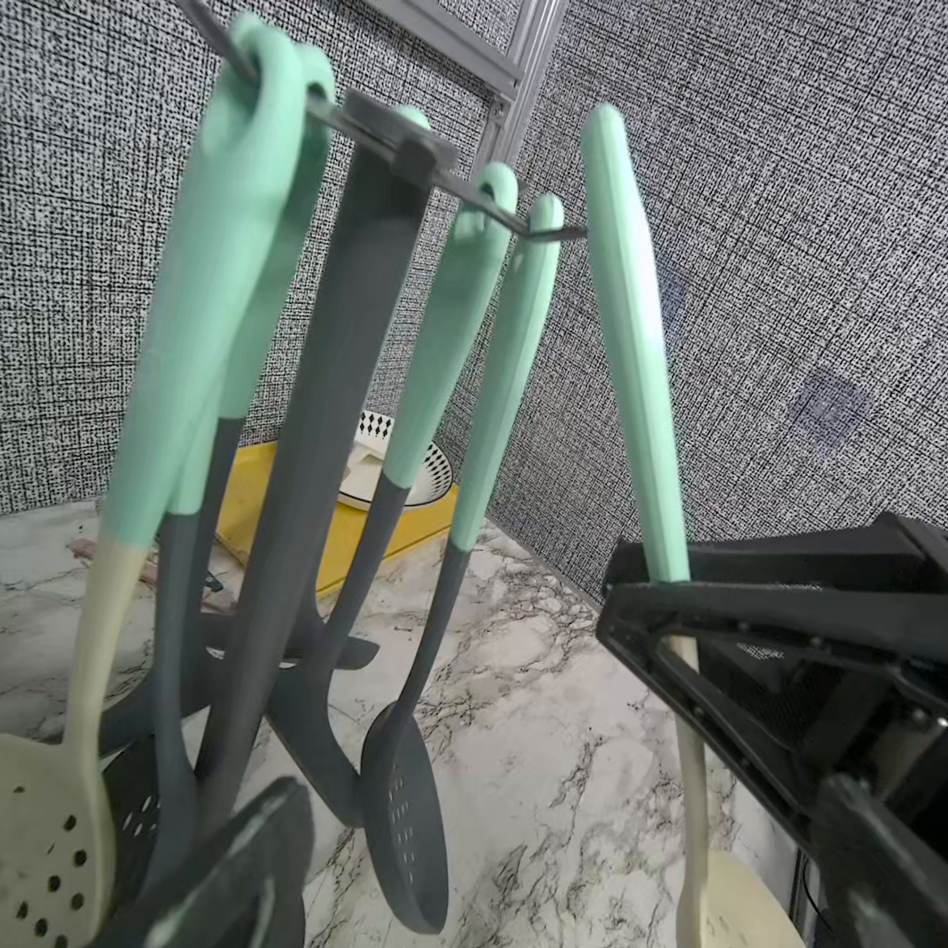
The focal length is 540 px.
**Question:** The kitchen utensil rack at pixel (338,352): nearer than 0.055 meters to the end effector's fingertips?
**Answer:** No.

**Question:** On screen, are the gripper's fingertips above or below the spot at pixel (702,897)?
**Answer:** Above.

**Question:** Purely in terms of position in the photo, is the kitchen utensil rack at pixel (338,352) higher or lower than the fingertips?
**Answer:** Higher.

